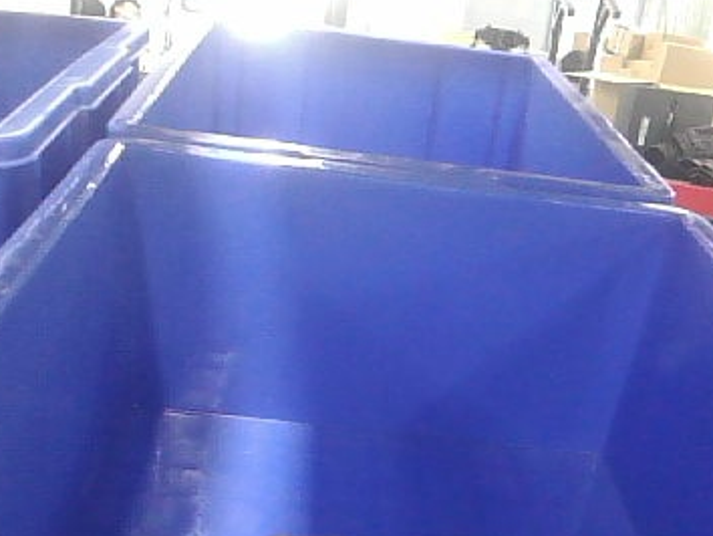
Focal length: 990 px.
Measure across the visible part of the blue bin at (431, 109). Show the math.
True span ~ 33.1 cm
Edges: (152, 74), (614, 132)
Span in the image = sqrt((614 - 152)**2 + (132 - 74)**2) = 466 px
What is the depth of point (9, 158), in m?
0.45
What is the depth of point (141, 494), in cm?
53.3
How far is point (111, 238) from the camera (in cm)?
50.6
